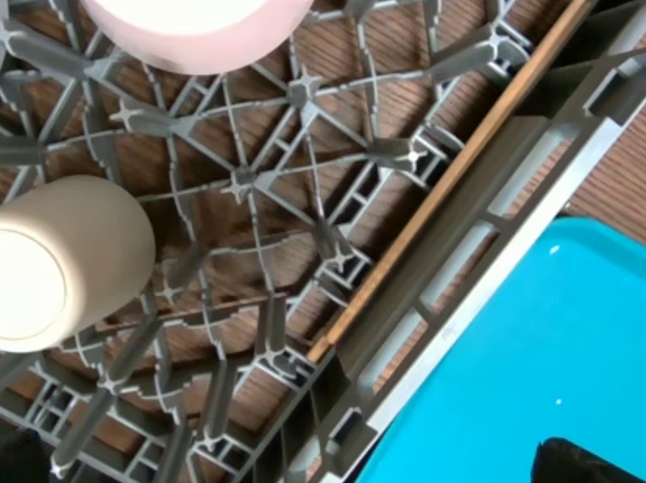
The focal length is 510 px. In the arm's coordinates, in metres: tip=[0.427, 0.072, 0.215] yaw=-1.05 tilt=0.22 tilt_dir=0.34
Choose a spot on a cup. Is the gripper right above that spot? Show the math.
Cup: pixel (42, 262)
Spot straight below the gripper: (275, 252)
Gap right in the picture ≈ -0.089 m
Gap up in the picture ≈ 0.015 m
Picture right, in the arm's axes = (cos(yaw), sin(yaw)) = (cos(-1.05), sin(-1.05)) = (0.498, -0.867)
Picture up, in the arm's axes = (-sin(yaw), cos(yaw)) = (0.867, 0.498)
Move = gap right × picture right + gap up × picture up = -0.089 × (0.498, -0.867) + 0.015 × (0.867, 0.498) = (-0.031, 0.085) m
Target = tip + move = (0.427, 0.072) + (-0.031, 0.085) = (0.396, 0.157) m
Distance to move = √((-0.031)² + 0.085²) = 0.090 m
Lined up (within 0.02 m)? 0.090 ≥ 0.02, so no
